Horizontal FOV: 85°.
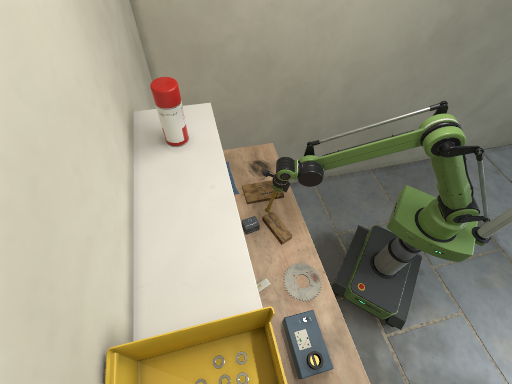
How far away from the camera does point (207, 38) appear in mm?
1412

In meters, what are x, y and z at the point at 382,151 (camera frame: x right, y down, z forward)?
(0.472, -0.151, 1.037)

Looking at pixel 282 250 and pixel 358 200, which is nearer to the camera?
pixel 282 250

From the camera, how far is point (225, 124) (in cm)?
188.3

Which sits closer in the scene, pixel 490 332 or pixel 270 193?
pixel 270 193

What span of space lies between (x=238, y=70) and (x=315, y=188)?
139.5 centimetres

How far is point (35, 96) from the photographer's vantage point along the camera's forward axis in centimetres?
32.0

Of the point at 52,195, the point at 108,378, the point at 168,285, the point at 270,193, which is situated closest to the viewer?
the point at 52,195

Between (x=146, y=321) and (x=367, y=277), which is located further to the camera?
(x=367, y=277)

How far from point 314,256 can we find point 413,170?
2097mm

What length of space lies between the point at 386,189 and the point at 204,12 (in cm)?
216.7

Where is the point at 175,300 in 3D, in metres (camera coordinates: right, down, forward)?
(-0.155, 0.209, 0.535)

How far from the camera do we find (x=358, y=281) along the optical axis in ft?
6.15

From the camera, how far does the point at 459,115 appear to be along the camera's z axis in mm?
2457

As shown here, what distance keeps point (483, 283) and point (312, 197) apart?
4.798 feet

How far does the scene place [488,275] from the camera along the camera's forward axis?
86.30 inches

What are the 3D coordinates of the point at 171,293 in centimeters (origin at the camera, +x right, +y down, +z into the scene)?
(-16.5, 19.8, 54.2)

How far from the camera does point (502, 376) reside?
1795mm

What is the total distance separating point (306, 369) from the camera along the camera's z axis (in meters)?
0.95

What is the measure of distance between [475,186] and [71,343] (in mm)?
3389

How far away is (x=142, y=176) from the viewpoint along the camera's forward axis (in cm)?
70.8

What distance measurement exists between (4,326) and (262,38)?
5.191 feet

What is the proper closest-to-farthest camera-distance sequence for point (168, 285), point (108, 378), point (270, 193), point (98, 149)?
point (108, 378) < point (98, 149) < point (168, 285) < point (270, 193)
